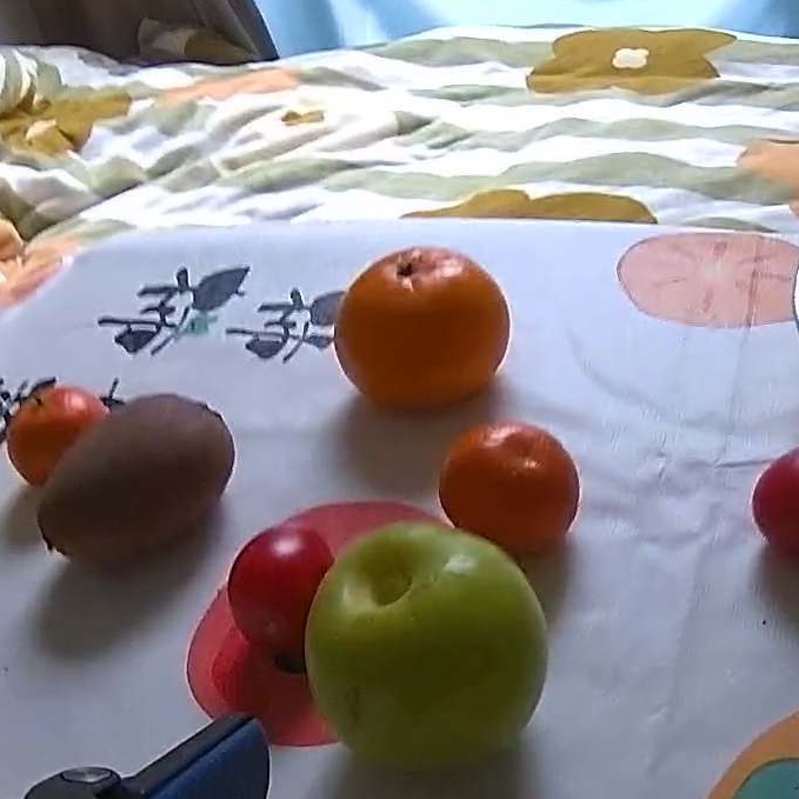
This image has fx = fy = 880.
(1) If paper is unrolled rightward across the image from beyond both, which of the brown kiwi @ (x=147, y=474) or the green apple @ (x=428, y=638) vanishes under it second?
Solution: The green apple
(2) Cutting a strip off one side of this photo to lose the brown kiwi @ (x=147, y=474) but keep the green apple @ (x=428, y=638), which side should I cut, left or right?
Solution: Left
